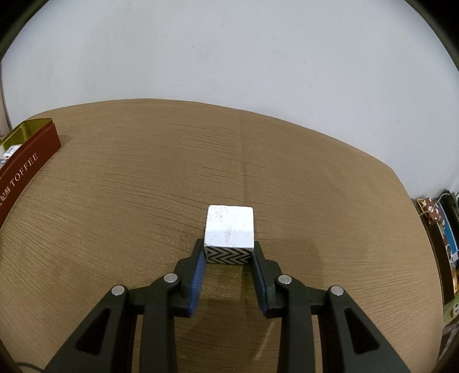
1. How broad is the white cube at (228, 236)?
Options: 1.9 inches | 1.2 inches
1.2 inches
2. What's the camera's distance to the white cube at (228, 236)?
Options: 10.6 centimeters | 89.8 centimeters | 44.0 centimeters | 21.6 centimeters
10.6 centimeters
